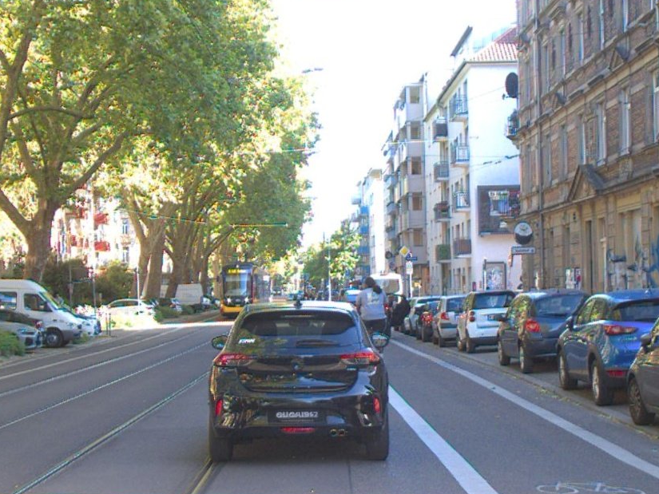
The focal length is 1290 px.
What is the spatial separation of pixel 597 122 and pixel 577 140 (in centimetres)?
325

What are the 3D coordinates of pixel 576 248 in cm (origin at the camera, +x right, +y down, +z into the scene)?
(933, 7, 4872)

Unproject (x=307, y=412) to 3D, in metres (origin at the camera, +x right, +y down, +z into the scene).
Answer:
(-0.20, 1.39, 11.26)

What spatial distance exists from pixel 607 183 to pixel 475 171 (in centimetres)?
3287

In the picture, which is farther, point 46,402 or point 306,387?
point 46,402

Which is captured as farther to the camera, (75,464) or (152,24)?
(152,24)

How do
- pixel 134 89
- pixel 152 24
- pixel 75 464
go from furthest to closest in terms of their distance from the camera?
1. pixel 134 89
2. pixel 152 24
3. pixel 75 464

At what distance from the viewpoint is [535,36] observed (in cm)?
5527

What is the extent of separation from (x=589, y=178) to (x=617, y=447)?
3169 cm

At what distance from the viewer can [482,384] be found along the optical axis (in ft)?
73.8

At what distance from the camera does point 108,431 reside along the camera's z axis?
1525 centimetres

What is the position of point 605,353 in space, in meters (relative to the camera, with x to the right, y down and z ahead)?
(3.86, 1.41, 17.96)

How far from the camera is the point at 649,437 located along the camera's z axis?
582 inches

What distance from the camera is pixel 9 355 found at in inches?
1538

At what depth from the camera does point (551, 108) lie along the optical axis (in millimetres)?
51417

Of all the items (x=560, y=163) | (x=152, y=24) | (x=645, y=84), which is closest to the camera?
(x=152, y=24)

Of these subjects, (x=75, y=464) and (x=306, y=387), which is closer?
(x=306, y=387)

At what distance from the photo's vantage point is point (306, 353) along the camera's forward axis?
11415 millimetres

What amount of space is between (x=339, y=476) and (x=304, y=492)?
33.7 inches

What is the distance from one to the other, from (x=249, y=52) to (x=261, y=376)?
40.5 meters

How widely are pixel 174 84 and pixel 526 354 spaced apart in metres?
19.2

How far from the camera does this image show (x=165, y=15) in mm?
35003

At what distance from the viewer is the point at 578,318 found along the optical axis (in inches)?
793
